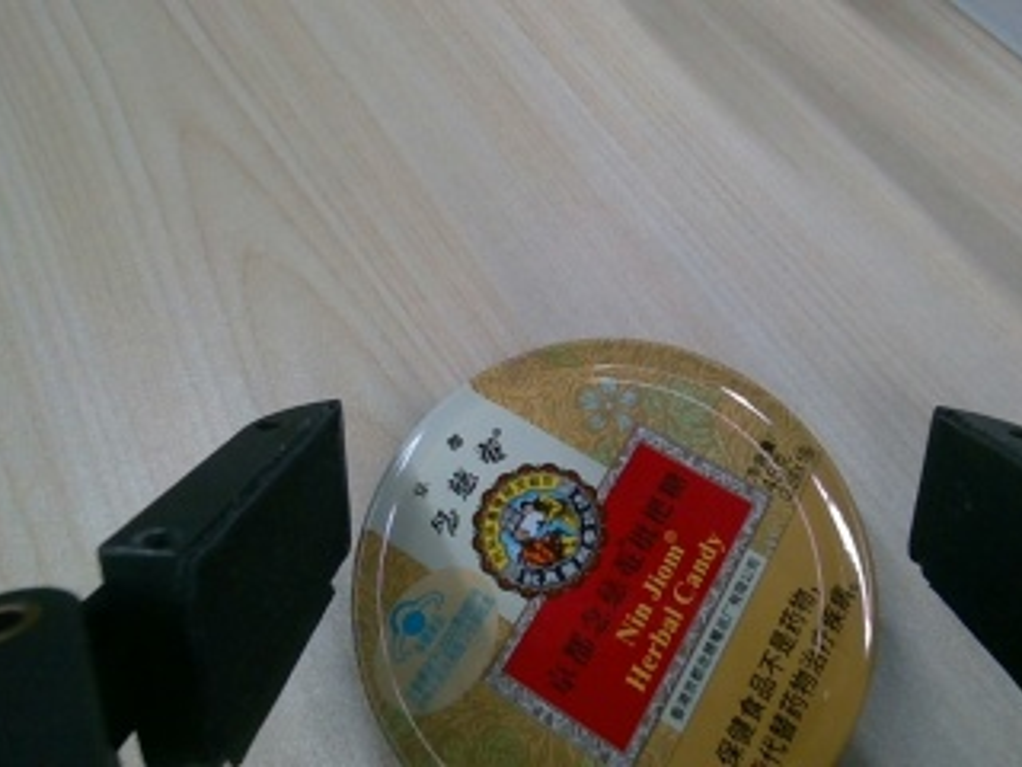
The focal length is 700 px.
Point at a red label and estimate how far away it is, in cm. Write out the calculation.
Position in the image: (602, 640)
Opposite edges: (564, 711), (698, 475)
Apparent size = sqrt((698 - 564)^2 + (711 - 475)^2) = 271 px
Actual size: about 3.6 cm
Distance from the camera = focal length * actual size / apparent size = 700 * 3.6 / 271 = 9.3 cm
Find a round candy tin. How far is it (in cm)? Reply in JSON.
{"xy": [614, 599], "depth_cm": 9.2}
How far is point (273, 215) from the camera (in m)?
0.145
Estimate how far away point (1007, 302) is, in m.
0.131
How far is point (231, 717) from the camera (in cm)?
6.4
